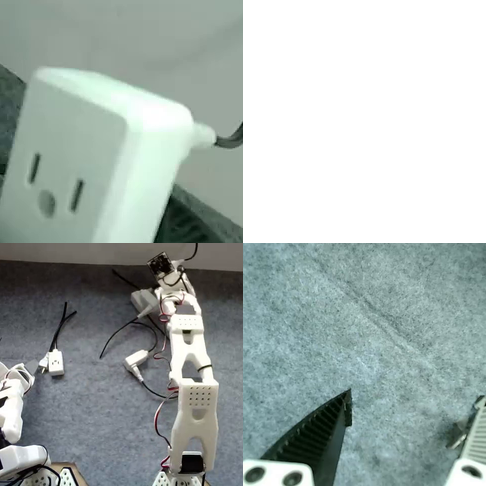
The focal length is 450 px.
farther from lens, the surface at (46, 47) or the surface at (191, 1)	The surface at (46, 47)
the surface at (193, 95) depth (from camera)	25 centimetres
distance camera to the surface at (160, 37)	23 centimetres
the surface at (90, 33) distance to camera	24 centimetres
the surface at (107, 55) depth (from camera)	25 centimetres
the surface at (107, 32) z distance from camera	23 centimetres
